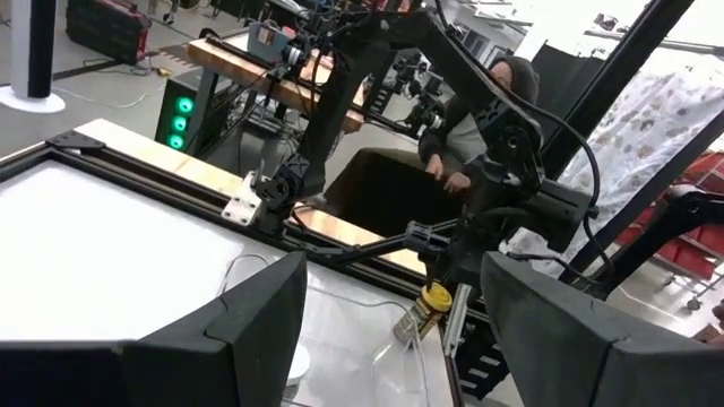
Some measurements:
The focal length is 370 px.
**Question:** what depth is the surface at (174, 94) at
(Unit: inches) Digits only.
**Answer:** 77.9

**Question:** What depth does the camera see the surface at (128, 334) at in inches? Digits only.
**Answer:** 16.5

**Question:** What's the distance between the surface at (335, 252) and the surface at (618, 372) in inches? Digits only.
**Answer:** 24.5

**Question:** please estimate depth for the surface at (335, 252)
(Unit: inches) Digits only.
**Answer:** 26.4

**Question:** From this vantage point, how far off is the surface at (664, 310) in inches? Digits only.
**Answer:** 127.3

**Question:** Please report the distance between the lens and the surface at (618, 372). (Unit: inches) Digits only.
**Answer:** 2.2

